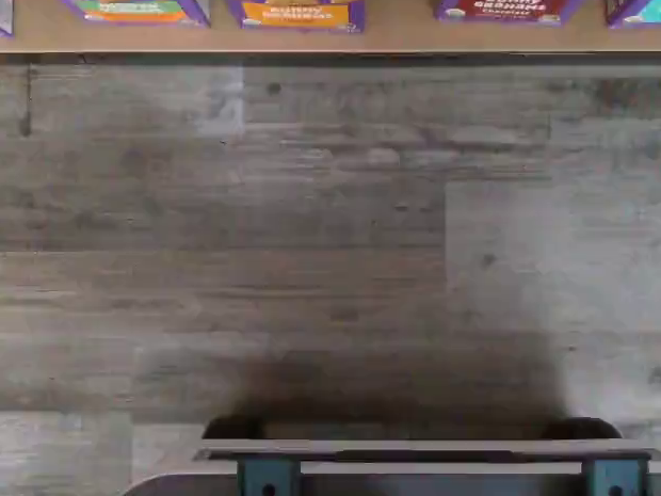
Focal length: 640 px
In this image, the depth of the point at <145, 360> is roughly 80 cm.
The point at <577, 142> appears at a camera distance of 78 cm.
The depth of the point at <22, 226> is 81 cm.
